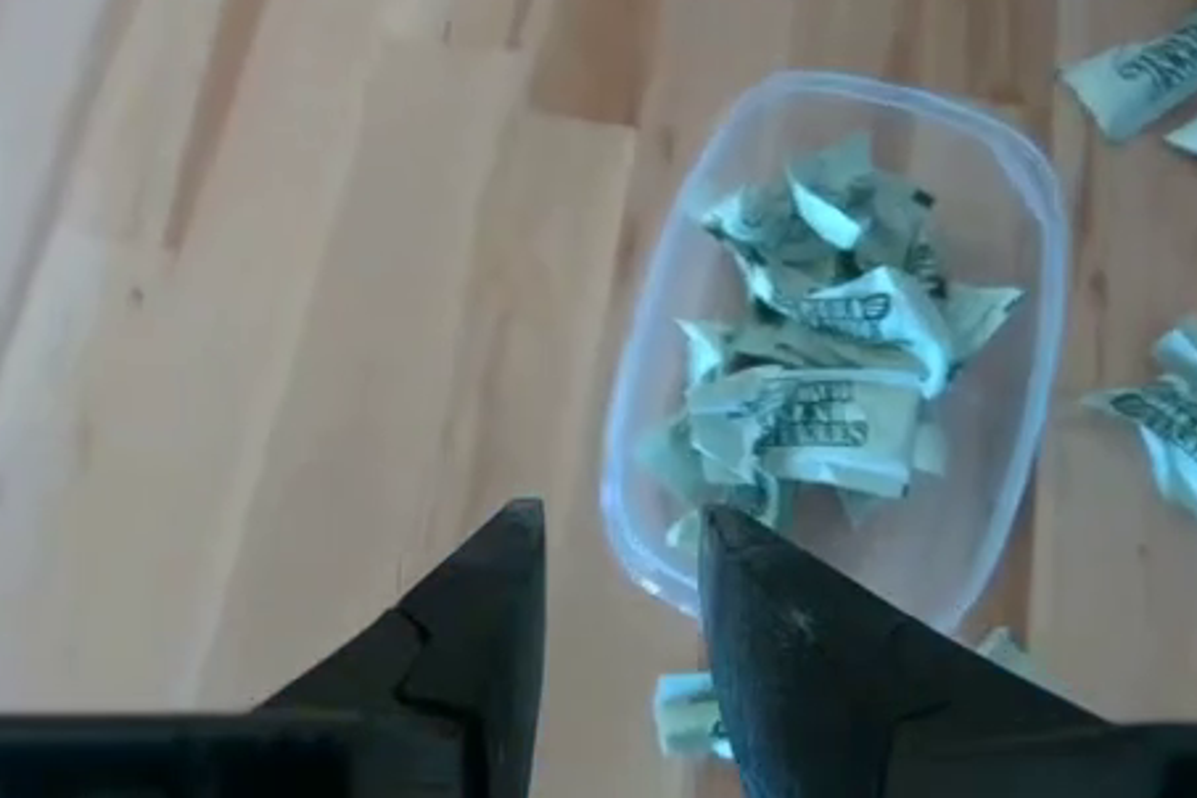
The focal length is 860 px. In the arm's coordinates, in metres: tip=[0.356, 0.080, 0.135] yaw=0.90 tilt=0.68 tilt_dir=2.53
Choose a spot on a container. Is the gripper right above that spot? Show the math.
Container: at (923, 550)
Spot straight below the gripper: (616, 630)
Error right in the picture: about 0.087 m
Error up in the picture: about 0.022 m
Picture right, in the arm's axes = (cos(yaw), sin(yaw)) = (cos(0.90), sin(0.90)) = (0.622, 0.783)
Picture up, in the arm's axes = (-sin(yaw), cos(yaw)) = (-0.783, 0.622)
Move = error right * picture right + error up * picture up = 0.087 * (0.622, 0.783) + 0.022 * (-0.783, 0.622) = (0.037, 0.082) m
Goal = tip + move = (0.356, 0.080) + (0.037, 0.082) = (0.393, 0.162) m
Length of the move = sqrt(0.037^2 + 0.082^2) = 0.090 m
Lined up (within 0.02 m)? 0.090 >= 0.02, so no
